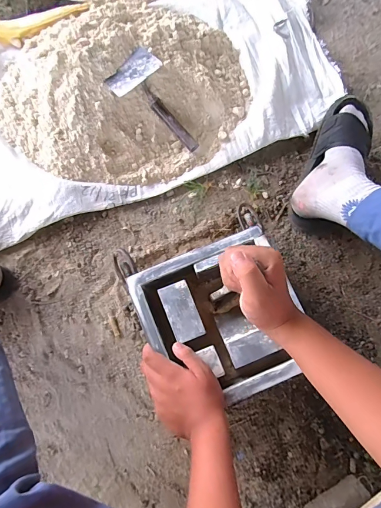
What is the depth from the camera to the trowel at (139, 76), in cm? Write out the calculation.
Opposite edges: (110, 75), (197, 148)
Physical size across the line of sight ≈ 22.9 cm
Size in the image = sqrt((197 - 110)^2 + (148 - 75)^2) = 114 px
Focal length ≈ 350 px
Depth = focal length * physical size / size in the image = 350 * 22.9 / 114 = 70.3 cm
